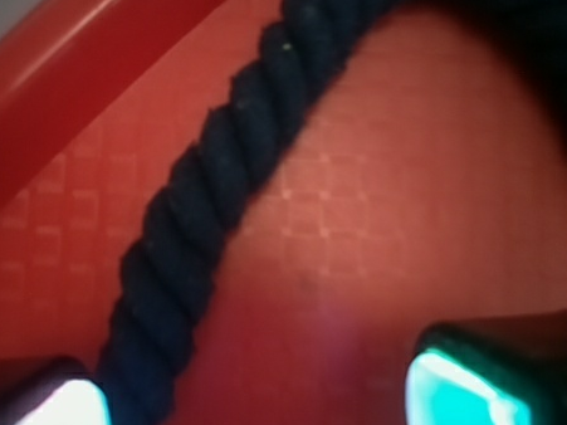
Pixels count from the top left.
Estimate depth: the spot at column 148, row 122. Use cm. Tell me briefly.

The range from the camera to the spot at column 148, row 122 is 9.4 centimeters.

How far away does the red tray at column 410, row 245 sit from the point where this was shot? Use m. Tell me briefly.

The red tray at column 410, row 245 lies at roughly 0.095 meters from the camera.

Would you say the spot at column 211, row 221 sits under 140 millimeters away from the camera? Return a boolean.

true

